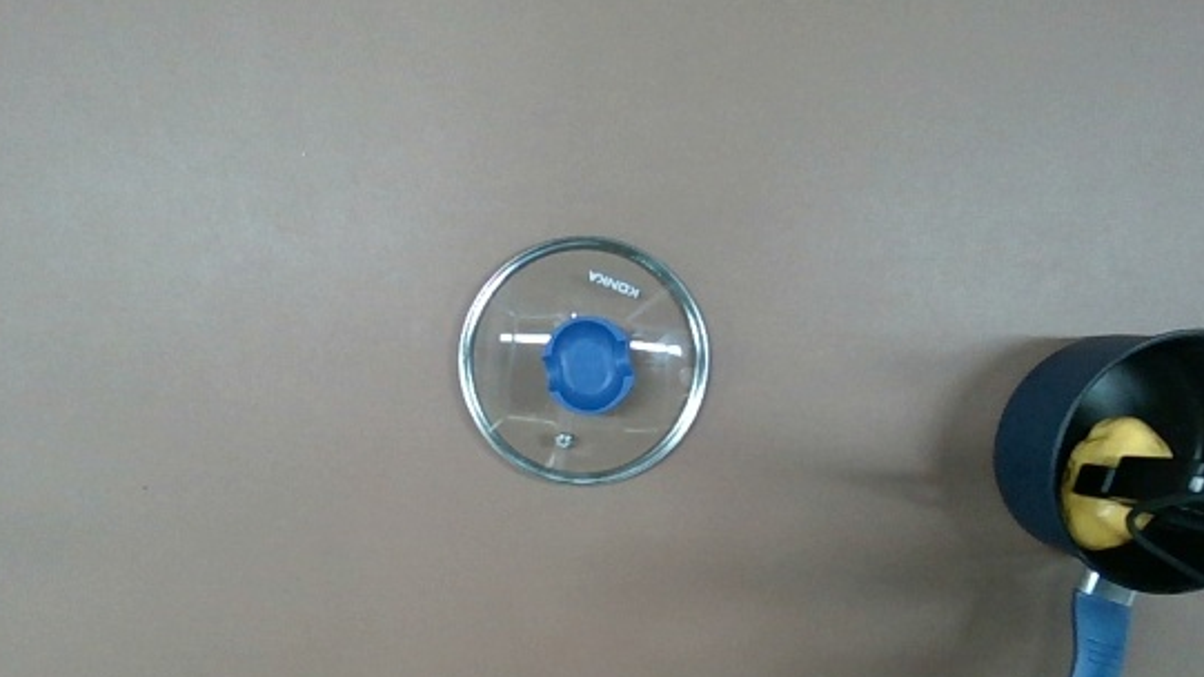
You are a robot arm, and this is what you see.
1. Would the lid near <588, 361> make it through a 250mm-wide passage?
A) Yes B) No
A
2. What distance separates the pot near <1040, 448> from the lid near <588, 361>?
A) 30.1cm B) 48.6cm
A
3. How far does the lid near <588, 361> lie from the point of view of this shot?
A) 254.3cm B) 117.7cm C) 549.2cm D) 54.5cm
D
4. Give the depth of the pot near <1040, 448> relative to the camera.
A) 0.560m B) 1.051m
A
